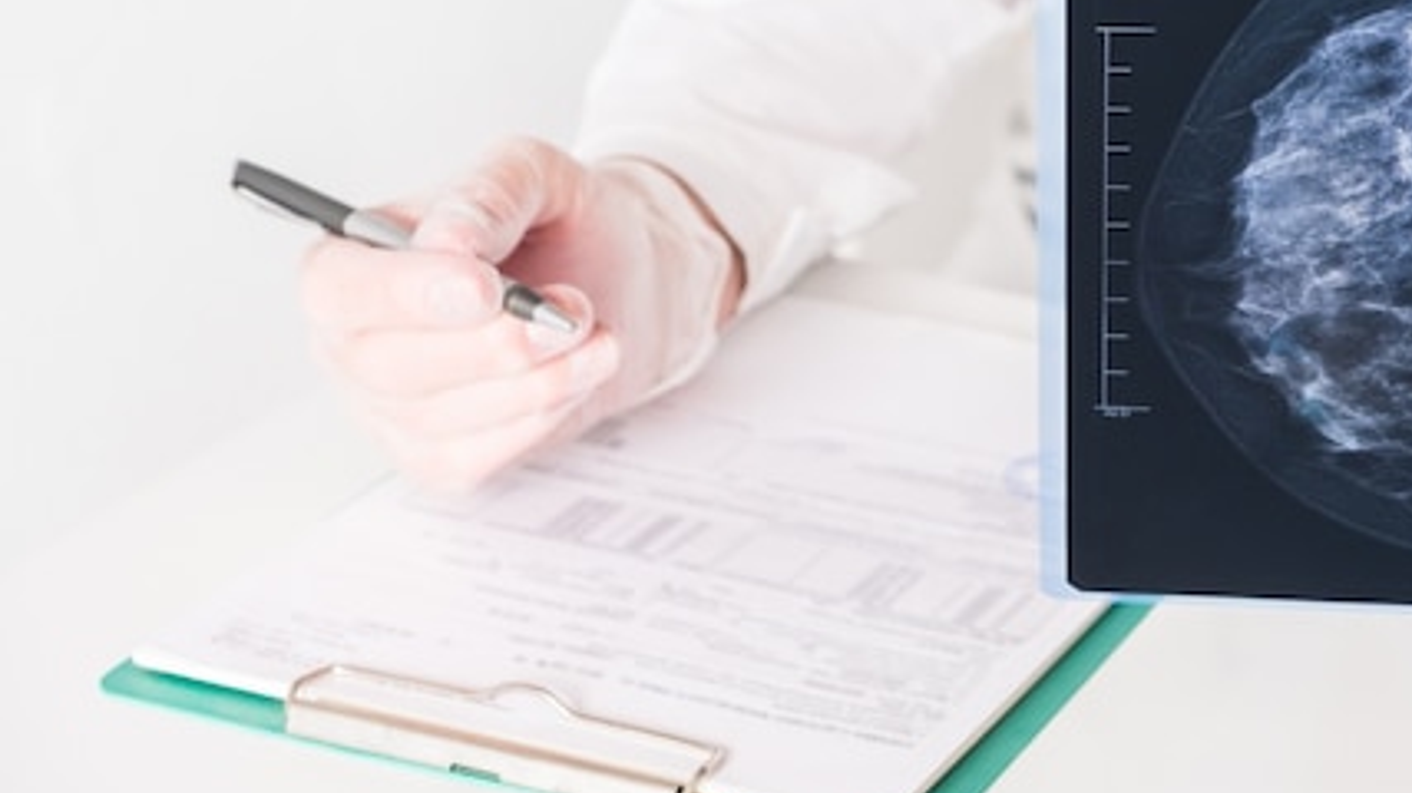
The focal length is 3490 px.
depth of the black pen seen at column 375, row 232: 1079 mm.
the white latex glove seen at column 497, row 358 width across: 87 mm.
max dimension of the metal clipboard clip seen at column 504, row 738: 118 mm.
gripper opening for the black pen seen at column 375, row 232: 9 mm.
